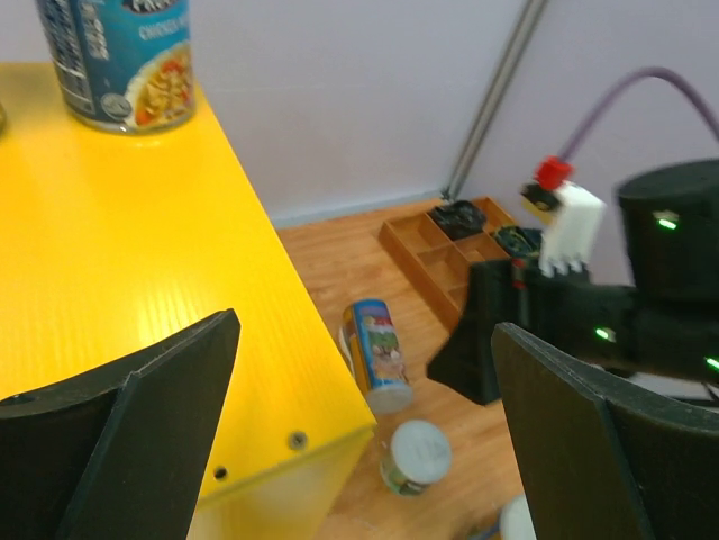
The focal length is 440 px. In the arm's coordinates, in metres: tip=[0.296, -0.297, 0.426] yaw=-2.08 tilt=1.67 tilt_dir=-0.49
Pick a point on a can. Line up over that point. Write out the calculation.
Can: at (120, 51)
Going straight down, the gripper lands at: (332, 417)
Offset right in the image ~ -0.148 m
Offset up in the image ~ 0.174 m
Image right, in the arm's axes = (cos(yaw), sin(yaw)) = (cos(-2.08), sin(-2.08)) = (-0.487, -0.873)
Image up, in the arm's axes = (-sin(yaw), cos(yaw)) = (0.873, -0.487)
Move = offset right * image right + offset up * image up = -0.148 * (-0.487, -0.873) + 0.174 * (0.873, -0.487) = (0.224, 0.044) m
New position = tip + move = (0.296, -0.297) + (0.224, 0.044) = (0.520, -0.253) m
Length of the move = sqrt(0.224**2 + 0.044**2) = 0.228 m
Lined up before moving (within 0.02 m)? 0.228 >= 0.02, so no
